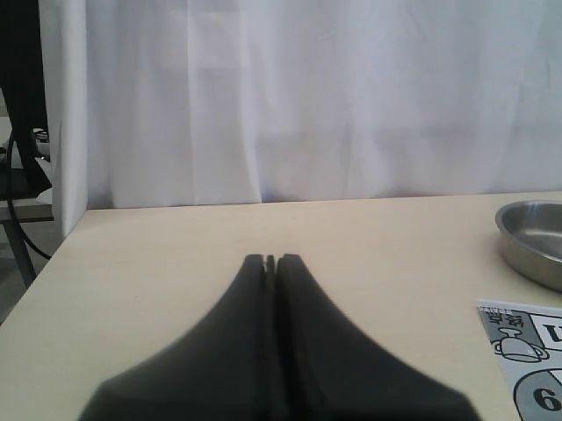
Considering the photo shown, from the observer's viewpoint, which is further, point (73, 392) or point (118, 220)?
point (118, 220)

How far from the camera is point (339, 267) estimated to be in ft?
1.735

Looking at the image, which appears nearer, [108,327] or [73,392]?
[73,392]

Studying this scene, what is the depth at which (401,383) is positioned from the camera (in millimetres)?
61

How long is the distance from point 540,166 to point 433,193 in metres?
0.172

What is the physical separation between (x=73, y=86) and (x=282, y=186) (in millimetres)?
339

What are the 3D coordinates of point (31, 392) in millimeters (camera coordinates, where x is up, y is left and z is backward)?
(-173, 213, -374)

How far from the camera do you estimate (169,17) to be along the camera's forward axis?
1.947ft

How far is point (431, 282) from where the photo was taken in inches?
19.47

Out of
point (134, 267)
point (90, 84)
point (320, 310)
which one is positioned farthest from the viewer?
point (90, 84)

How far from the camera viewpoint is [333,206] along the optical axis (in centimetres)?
69.9

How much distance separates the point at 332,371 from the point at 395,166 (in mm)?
672

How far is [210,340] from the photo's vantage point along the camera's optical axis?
0.072 m

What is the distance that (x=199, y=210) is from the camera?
2.288 feet

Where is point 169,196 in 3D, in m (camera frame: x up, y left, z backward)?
(-0.008, 0.179, -0.706)

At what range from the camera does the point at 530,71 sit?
0.645m

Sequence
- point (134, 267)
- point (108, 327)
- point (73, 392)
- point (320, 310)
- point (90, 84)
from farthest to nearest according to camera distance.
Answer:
point (90, 84), point (134, 267), point (108, 327), point (73, 392), point (320, 310)

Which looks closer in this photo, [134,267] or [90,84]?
[134,267]

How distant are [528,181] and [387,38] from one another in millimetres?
342

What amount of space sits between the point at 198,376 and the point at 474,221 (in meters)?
0.647

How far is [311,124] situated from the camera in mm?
668

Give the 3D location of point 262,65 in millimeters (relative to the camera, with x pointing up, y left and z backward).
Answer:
(182, 25, -626)

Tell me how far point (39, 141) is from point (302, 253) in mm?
463
